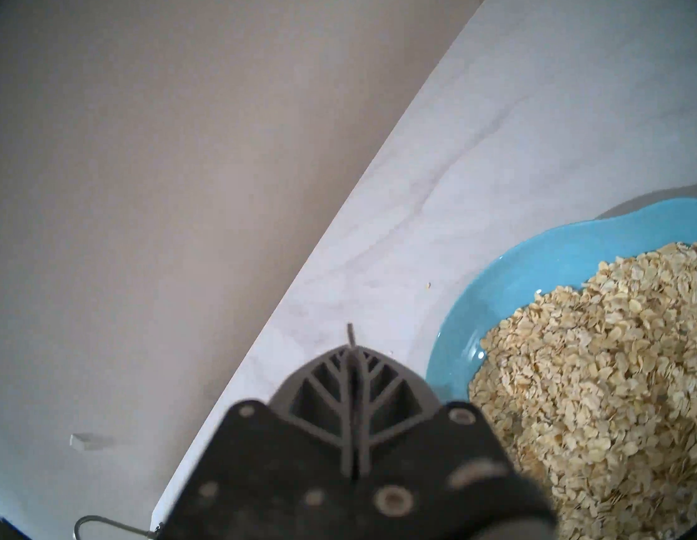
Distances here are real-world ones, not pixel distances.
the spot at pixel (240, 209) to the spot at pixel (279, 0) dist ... 54.9 centimetres
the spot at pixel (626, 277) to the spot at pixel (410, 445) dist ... 19.0 centimetres
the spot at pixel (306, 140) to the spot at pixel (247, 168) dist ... 17.5 centimetres
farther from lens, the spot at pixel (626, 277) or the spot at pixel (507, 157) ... The spot at pixel (507, 157)
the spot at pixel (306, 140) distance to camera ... 81.7 centimetres
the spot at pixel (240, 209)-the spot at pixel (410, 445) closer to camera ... The spot at pixel (410, 445)
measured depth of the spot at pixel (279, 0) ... 65.7 centimetres
